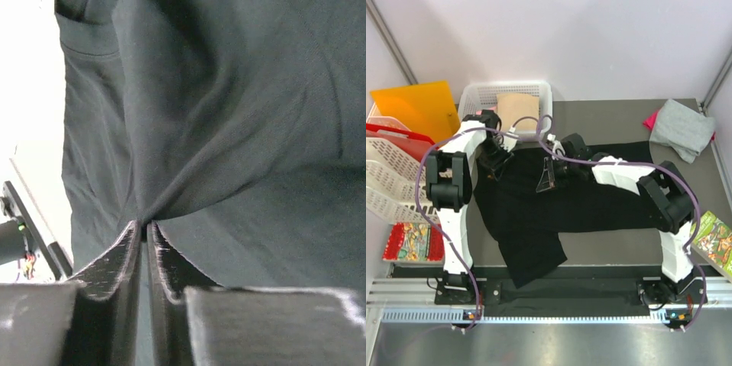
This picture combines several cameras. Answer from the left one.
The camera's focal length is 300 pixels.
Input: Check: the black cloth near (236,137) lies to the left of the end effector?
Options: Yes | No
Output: No
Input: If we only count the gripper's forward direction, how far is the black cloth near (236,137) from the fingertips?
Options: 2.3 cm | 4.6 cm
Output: 4.6 cm
